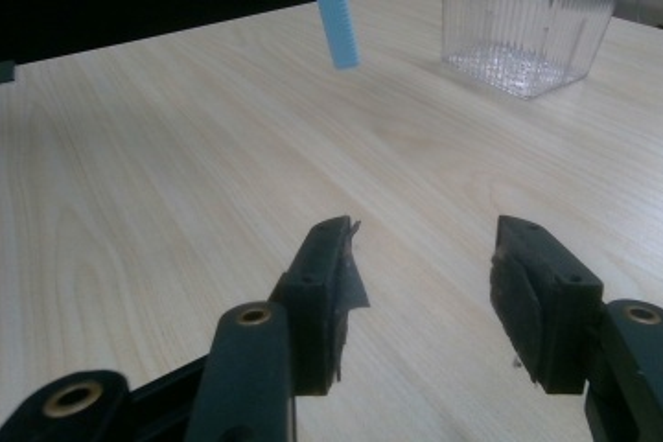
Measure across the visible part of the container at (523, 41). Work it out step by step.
Physical span ≈ 11.8 cm
Edges: (442, 49), (597, 49)
Span in the image = 597 - 442 = 155 px
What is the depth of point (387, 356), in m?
0.150
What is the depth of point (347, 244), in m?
0.097
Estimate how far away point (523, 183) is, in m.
0.225
